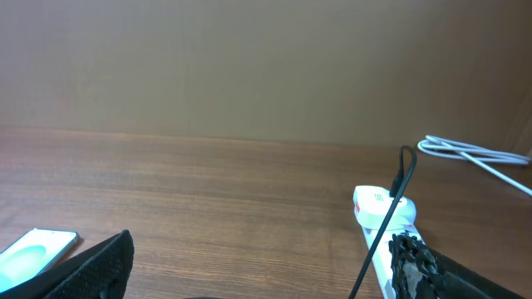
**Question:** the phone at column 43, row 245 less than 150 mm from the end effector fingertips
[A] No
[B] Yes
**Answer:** A

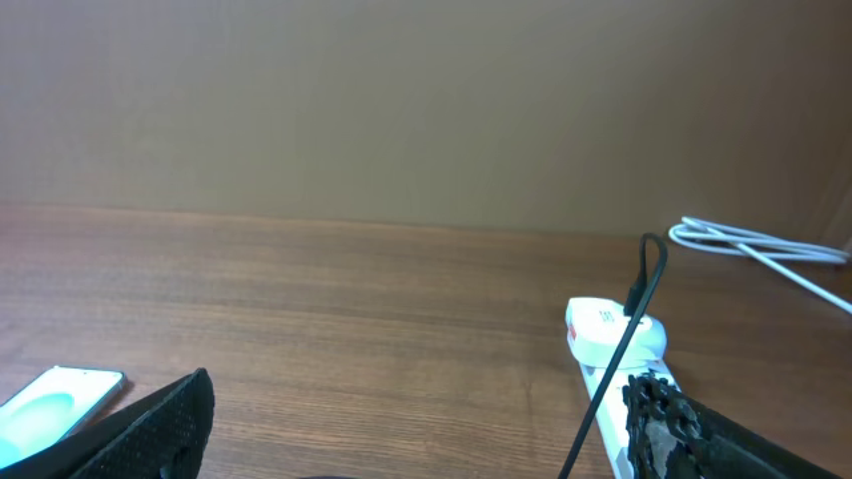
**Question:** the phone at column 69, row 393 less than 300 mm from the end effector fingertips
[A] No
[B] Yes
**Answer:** A

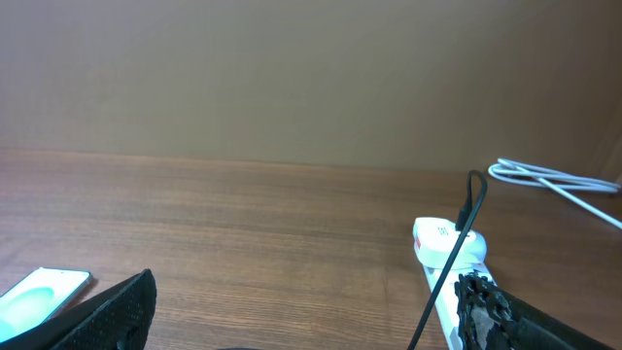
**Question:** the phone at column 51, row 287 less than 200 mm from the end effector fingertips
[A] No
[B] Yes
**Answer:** A

